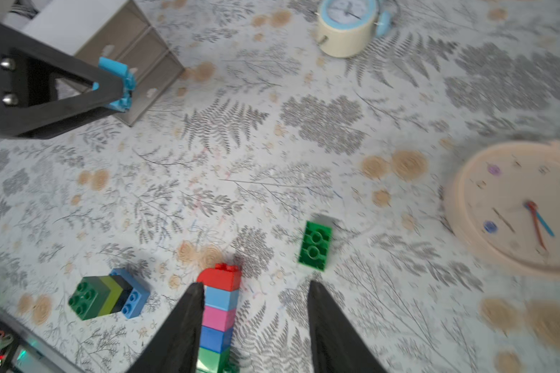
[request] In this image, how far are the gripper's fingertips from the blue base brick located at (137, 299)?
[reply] Roughly 30.4 cm.
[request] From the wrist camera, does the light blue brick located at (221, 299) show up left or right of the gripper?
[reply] Left, as far as I can tell.
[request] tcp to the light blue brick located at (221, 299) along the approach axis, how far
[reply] Looks like 12.1 cm.
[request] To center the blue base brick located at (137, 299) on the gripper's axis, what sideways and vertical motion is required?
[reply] Shift 15.9 cm to the left and 21.4 cm down.
